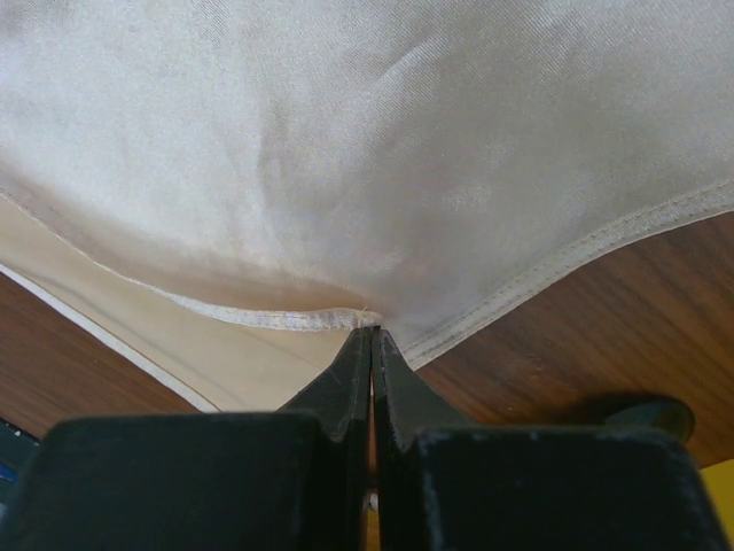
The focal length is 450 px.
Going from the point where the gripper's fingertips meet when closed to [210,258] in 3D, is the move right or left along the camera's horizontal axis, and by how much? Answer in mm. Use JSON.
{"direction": "left", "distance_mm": 58}

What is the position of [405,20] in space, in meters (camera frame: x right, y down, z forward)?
(0.007, -0.062, 0.105)

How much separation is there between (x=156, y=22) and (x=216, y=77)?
0.02 m

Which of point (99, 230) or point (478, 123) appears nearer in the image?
point (478, 123)

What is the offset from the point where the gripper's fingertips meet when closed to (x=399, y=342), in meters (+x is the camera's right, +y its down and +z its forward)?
(0.010, 0.004, 0.017)

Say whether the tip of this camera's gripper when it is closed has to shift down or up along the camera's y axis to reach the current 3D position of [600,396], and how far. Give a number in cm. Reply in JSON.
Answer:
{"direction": "down", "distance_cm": 2.4}

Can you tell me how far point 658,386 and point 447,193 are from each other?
10.3 centimetres

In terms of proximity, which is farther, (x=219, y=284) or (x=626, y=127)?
(x=219, y=284)

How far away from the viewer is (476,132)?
118 mm

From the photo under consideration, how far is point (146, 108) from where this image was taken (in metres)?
0.13

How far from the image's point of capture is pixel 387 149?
12.5 cm

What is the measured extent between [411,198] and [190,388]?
14.6cm

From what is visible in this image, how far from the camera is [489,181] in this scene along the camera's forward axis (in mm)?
124

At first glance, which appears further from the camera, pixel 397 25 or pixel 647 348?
pixel 647 348

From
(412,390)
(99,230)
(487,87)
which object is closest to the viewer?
(412,390)

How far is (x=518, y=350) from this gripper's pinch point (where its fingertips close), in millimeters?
53

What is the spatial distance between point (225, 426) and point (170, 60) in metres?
0.12

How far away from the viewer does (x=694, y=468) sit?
0.03 m

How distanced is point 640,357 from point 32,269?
0.23 m

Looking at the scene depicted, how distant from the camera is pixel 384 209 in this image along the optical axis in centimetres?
13.5

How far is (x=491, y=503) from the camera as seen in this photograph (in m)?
0.03

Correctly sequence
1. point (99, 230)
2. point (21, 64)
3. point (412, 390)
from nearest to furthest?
point (412, 390), point (21, 64), point (99, 230)

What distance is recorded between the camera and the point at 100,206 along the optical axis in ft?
0.52

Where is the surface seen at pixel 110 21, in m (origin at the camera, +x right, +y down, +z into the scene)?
(-0.071, -0.070, 0.119)

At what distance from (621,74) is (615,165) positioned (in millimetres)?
23

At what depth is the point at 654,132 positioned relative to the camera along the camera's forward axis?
0.360 feet

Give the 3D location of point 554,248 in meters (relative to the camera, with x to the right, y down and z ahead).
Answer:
(0.053, -0.010, 0.133)
